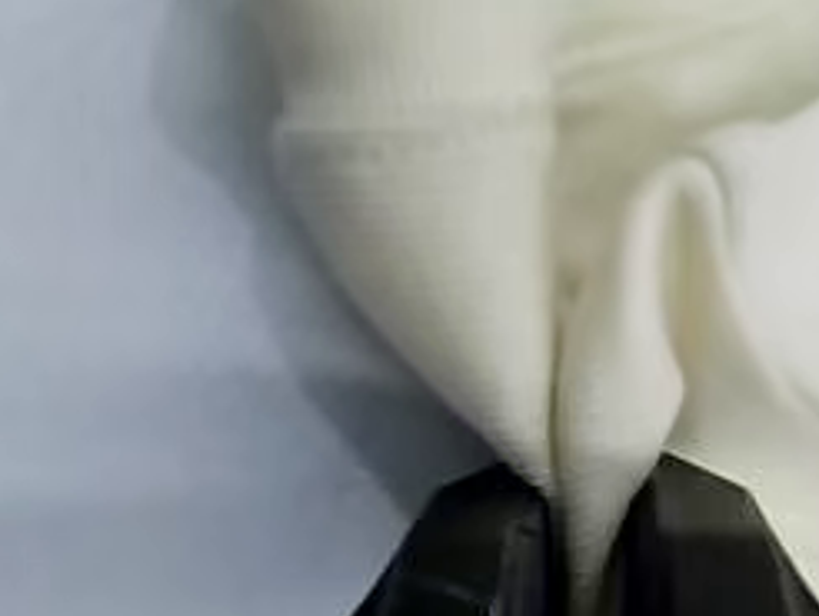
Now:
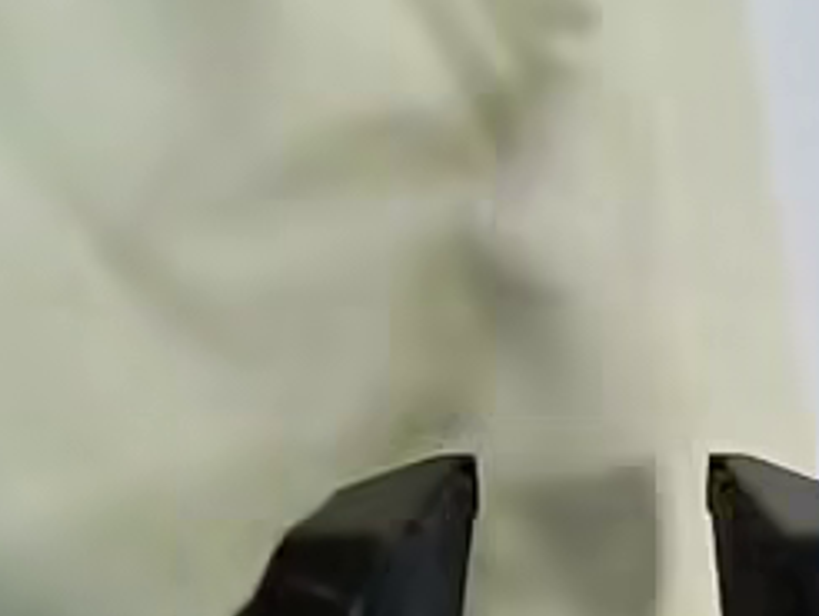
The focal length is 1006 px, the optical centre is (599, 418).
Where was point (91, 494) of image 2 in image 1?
out of view
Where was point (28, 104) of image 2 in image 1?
out of view
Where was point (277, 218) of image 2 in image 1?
out of view
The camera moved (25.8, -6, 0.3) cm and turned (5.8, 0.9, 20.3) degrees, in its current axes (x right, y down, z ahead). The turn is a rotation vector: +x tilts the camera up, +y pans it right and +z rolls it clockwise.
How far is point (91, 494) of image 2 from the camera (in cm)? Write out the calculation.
Match in image 1: out of view, so can't triangulate
Depth by eye ≈ 12.0 cm
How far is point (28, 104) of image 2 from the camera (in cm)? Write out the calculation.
Match in image 1: out of view, so can't triangulate
Depth by eye ≈ 13.2 cm
